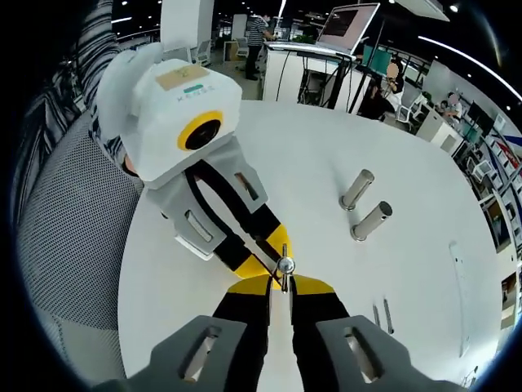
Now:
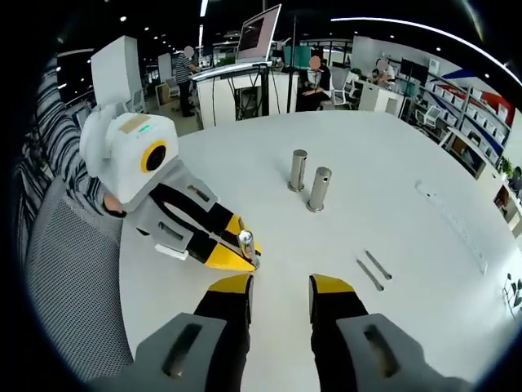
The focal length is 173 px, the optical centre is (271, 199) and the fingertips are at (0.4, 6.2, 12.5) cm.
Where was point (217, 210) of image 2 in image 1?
[263, 214]
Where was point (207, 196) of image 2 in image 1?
[256, 193]
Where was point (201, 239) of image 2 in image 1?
[234, 245]
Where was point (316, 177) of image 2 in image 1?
[375, 209]
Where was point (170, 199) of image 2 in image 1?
[210, 181]
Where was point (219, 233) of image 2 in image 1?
[256, 240]
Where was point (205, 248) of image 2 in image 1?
[236, 257]
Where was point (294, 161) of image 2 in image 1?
[357, 180]
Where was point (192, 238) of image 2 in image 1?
[223, 242]
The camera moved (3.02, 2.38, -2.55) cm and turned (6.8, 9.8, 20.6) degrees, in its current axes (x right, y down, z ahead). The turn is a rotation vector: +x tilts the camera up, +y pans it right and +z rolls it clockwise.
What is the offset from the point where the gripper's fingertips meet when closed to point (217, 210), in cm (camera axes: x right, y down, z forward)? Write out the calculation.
In image 1: (263, 214)
Lens distortion: small
Without the rotation = (263, 214) rotated by (-6.8, -9.8, -20.6) degrees = (243, 242)
Parallax in y = 242 - 210 = 32 px
Pixels from centre = 242 - 199 = 43 px
Depth = (focal length * move down - pixels from centre * move ahead) / parallax = (173 * 2.38 - 43 * (-2.55)) / 32 = (411.74 - (-109.65)) / 32 = 521.39 / 32 = 16.3 cm
Right of the camera ~ -5.3 cm
Down from the camera ~ 1.1 cm
From the fingertips = (right, down, depth) - fingertips = (-5.3, 1.1, 16.3) - (0.4, 6.2, 12.5) = (-5.7, -5.1, 3.8) cm
Between the fingers? no
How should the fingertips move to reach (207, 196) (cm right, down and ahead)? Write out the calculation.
In image 1: (256, 193)
Lens distortion: small
Without the rotation = (256, 193) rotated by (-6.8, -9.8, -20.6) degrees = (228, 225)
Parallax in y = 225 - 196 = 29 px
Pixels from centre = 225 - 199 = 26 px
Depth = (focal length * move down - pixels from centre * move ahead) / parallax = (173 * 2.38 - 26 * (-2.55)) / 29 = (411.74 - (-66.3)) / 29 = 478.04 / 29 = 16.5 cm
Right of the camera ~ -6.4 cm
Down from the camera ~ -0.3 cm
From the fingertips = (right, down, depth) - fingertips = (-6.4, -0.3, 16.5) - (0.4, 6.2, 12.5) = (-6.8, -6.5, 4.0) cm
Between the fingers? no
